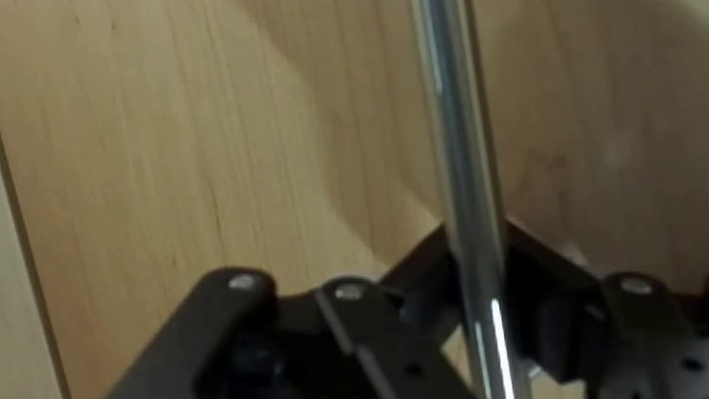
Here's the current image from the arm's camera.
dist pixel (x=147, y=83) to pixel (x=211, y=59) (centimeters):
4.0
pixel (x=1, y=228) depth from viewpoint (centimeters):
42.4
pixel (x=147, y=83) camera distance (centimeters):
41.5
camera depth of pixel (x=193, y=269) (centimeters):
43.8
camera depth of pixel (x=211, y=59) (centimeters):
41.3
